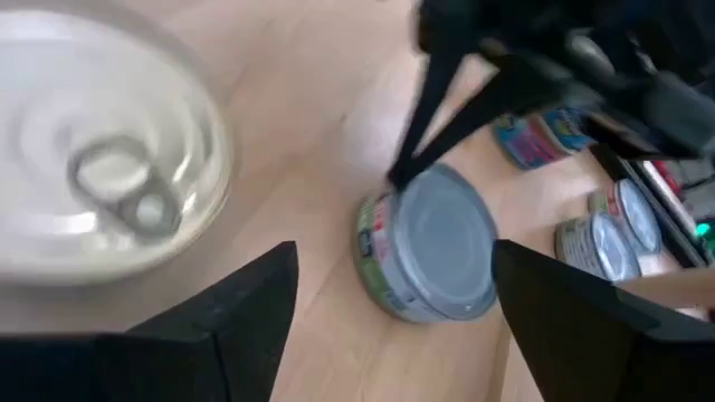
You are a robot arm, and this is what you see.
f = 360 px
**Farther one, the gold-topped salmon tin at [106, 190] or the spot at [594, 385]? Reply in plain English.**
My answer is the gold-topped salmon tin at [106, 190].

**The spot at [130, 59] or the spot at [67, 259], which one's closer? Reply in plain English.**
Going with the spot at [67, 259].

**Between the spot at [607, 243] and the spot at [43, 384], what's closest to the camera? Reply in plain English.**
That would be the spot at [43, 384].

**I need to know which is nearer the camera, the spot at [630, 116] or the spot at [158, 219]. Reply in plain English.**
The closer one is the spot at [158, 219].

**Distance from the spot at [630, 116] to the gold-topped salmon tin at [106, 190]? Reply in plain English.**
Roughly 18.8 cm in a straight line.

